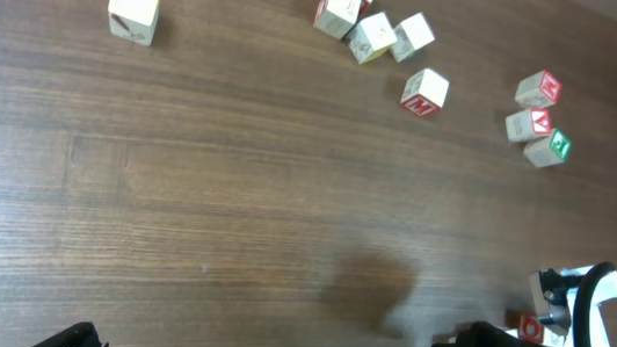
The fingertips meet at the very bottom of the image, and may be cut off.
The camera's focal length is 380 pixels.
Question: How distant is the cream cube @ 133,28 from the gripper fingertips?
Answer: 276 millimetres.

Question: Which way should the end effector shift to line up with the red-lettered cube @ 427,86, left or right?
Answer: Right.

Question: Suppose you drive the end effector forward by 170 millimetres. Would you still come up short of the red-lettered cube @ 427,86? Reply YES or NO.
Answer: YES.

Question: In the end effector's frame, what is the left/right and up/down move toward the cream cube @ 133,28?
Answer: Left 113 millimetres and up 71 millimetres.

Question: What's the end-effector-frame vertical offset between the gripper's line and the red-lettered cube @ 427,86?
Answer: Up 20 millimetres.

